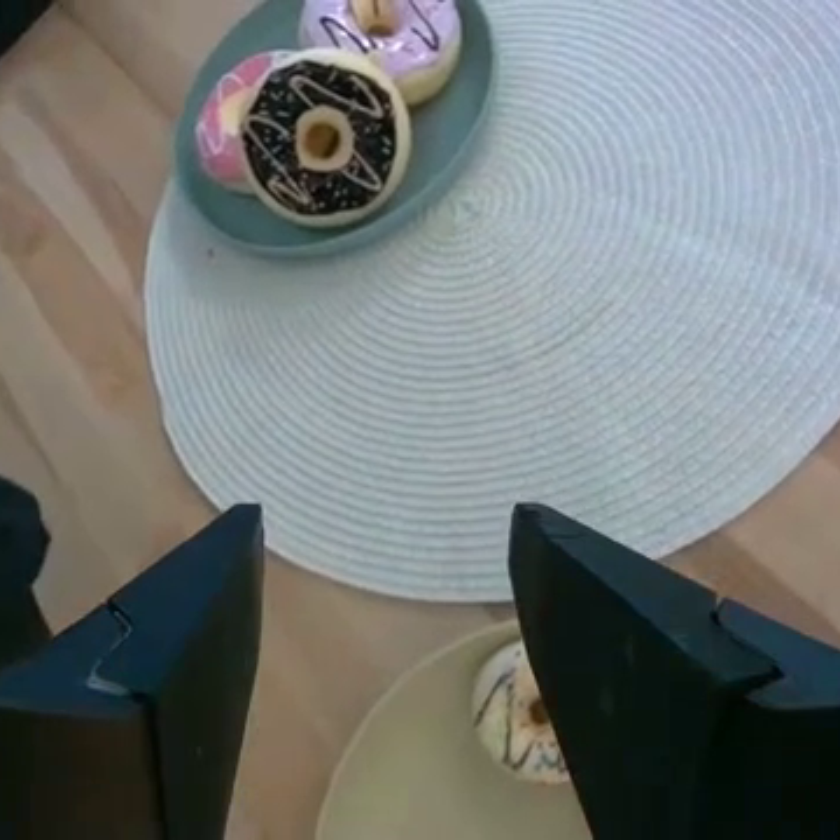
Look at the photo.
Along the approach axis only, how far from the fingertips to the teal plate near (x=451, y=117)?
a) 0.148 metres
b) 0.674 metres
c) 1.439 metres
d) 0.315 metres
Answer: d
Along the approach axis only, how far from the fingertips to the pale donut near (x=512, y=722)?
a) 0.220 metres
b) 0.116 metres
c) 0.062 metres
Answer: b
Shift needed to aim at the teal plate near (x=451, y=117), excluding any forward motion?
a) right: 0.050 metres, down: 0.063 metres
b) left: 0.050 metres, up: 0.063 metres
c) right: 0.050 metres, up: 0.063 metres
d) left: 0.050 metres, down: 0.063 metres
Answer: c
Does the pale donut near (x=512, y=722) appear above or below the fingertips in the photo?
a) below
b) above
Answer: a
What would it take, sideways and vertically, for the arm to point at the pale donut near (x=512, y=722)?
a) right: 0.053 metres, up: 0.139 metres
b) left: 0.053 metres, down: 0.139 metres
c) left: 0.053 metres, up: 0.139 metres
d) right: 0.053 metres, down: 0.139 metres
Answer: d
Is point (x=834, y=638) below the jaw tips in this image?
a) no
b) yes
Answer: b
